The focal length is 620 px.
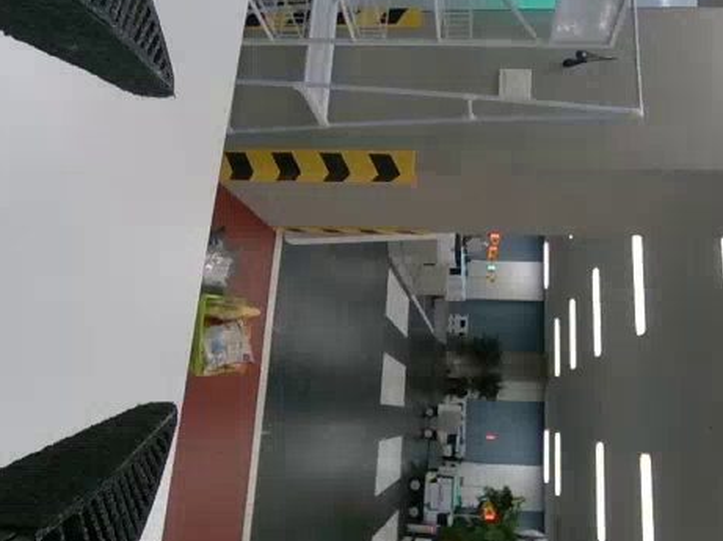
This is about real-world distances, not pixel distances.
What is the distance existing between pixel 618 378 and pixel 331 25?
6.129 m

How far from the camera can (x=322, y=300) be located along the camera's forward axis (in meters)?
4.177

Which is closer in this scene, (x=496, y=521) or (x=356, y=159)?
(x=356, y=159)

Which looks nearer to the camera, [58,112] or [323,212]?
[58,112]

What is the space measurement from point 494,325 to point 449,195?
1152.6 cm

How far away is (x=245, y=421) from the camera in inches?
114.95

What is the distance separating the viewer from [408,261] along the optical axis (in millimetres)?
7541

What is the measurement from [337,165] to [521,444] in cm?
1194.7

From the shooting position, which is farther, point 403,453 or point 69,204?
point 403,453

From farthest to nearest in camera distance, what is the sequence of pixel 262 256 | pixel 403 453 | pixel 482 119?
pixel 403 453 > pixel 262 256 > pixel 482 119

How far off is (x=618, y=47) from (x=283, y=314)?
2132 mm

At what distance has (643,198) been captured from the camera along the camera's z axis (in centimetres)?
233.3

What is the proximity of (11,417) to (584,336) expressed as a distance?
31.802ft

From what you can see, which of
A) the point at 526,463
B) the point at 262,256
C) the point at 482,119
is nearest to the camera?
the point at 482,119

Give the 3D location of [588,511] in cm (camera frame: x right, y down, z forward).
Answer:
(319.3, 341.0, 852.3)

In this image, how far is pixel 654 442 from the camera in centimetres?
558.7

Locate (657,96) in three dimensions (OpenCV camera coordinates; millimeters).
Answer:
(1069, -631, 2119)

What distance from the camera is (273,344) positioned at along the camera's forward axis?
3.286 metres

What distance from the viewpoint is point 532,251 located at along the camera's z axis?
12.656 meters

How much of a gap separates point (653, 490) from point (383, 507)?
2.882 metres

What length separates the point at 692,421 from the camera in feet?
15.012

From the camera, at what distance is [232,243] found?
8.840ft

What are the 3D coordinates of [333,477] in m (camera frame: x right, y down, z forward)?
(-0.199, 1.518, 4.614)
